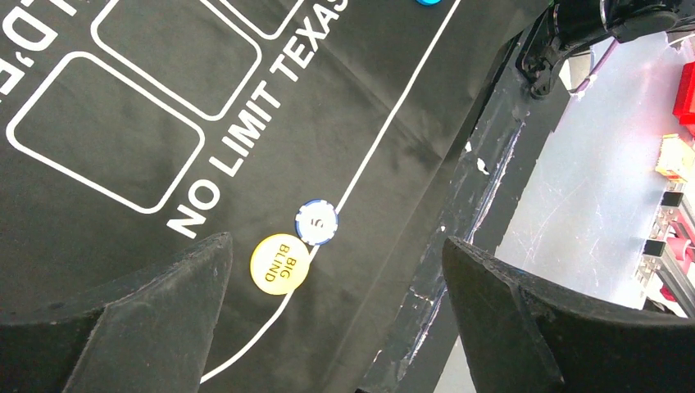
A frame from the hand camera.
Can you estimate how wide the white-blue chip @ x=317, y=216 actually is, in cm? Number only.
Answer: 4.0
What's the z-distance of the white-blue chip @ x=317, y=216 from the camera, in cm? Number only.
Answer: 30.9
